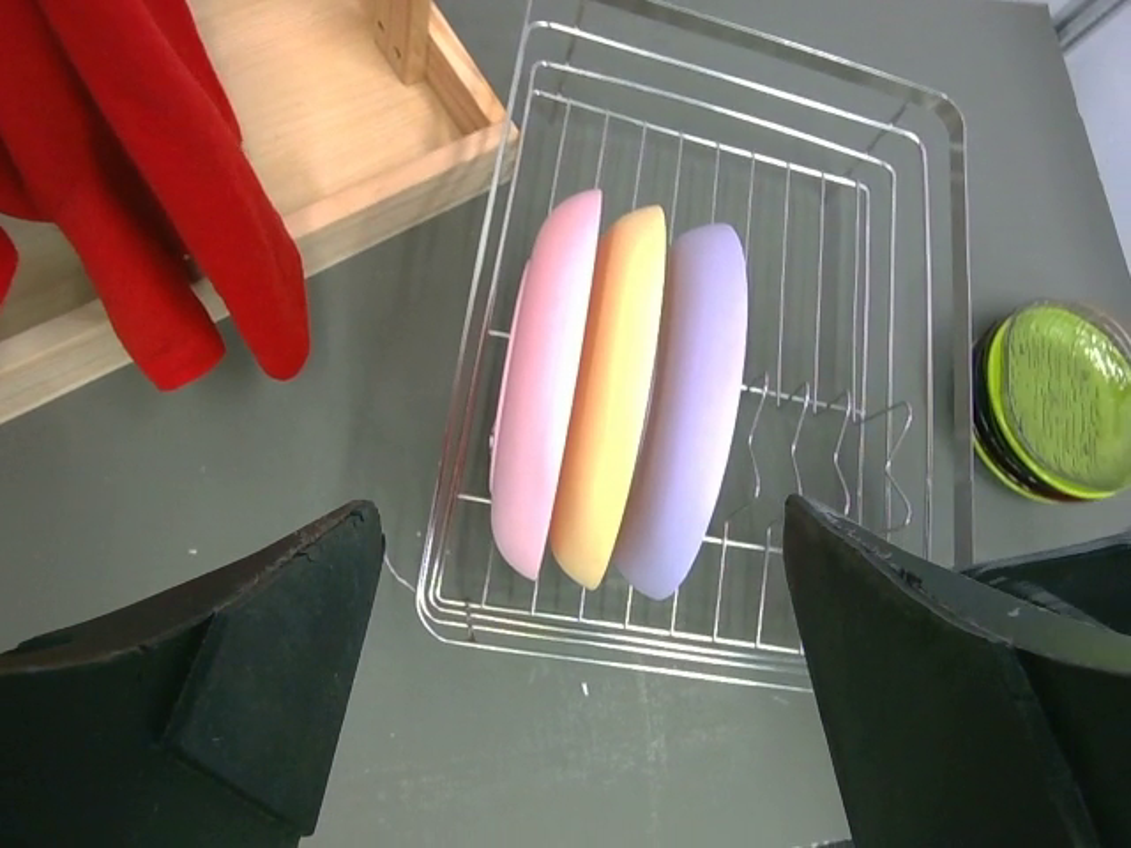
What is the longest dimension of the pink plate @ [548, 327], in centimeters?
16.6 centimeters, roughly.
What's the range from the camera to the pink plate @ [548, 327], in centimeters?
Estimated at 27.1 centimeters.
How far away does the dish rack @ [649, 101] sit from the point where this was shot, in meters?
0.551 meters from the camera.
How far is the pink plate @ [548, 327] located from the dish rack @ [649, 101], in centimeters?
My estimate is 36.4 centimeters.
